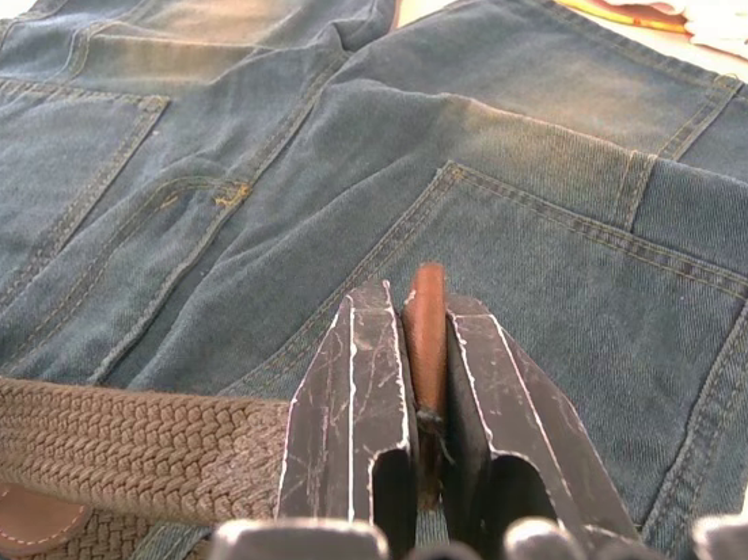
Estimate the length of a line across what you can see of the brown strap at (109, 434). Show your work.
Physical size ≈ 2.8 cm
Edges: (103, 508), (113, 389)
Apparent size = √((113 - 103)² + (508 - 389)²) = 119 px
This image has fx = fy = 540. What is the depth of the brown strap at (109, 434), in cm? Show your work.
Distance from the camera = focal length × physical size / apparent size = 540 × 2.8 / 119 = 12.7 cm
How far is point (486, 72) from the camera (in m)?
0.333
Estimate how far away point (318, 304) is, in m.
0.226
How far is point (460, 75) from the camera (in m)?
0.329
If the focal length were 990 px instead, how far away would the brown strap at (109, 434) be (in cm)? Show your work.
Distance from the camera = focal length × physical size / apparent size = 990 × 2.8 / 119 = 23.3 cm
